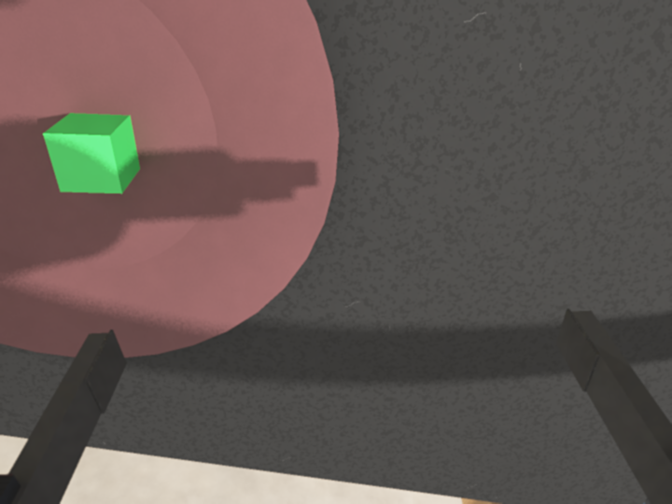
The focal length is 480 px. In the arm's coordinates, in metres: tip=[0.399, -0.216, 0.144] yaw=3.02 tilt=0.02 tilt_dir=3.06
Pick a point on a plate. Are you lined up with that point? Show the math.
Plate: at (196, 183)
Going straight down, the gripper lands at: (327, 153)
Error right in the image: about -0.064 m
Error up in the image: about -0.017 m
Image right, in the arm's axes = (cos(yaw), sin(yaw)) = (cos(3.02), sin(3.02)) = (-0.993, 0.121)
Image up, in the arm's axes = (-sin(yaw), cos(yaw)) = (-0.121, -0.993)
Move = error right * image right + error up * image up = -0.064 * (-0.993, 0.121) + (-0.017) * (-0.121, -0.993) = (0.066, 0.009) m
New position = tip + move = (0.399, -0.216) + (0.066, 0.009) = (0.465, -0.207) m
Length of the move = sqrt(0.066^2 + 0.009^2) = 0.067 m
Lined up (within 0.02 m)? 0.067 >= 0.02, so no
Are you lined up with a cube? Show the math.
Cube: at (92, 152)
Going straight down, the gripper lands at: (327, 153)
Error right in the image: about -0.095 m
Error up in the image: about 0.011 m
Image right, in the arm's axes = (cos(yaw), sin(yaw)) = (cos(3.02), sin(3.02)) = (-0.993, 0.121)
Image up, in the arm's axes = (-sin(yaw), cos(yaw)) = (-0.121, -0.993)
Move = error right * image right + error up * image up = -0.095 * (-0.993, 0.121) + 0.011 * (-0.121, -0.993) = (0.093, -0.022) m
New position = tip + move = (0.399, -0.216) + (0.093, -0.022) = (0.492, -0.238) m
Length of the move = sqrt(0.093^2 + (-0.022)^2) = 0.096 m
Lined up (within 0.02 m)? 0.096 >= 0.02, so no
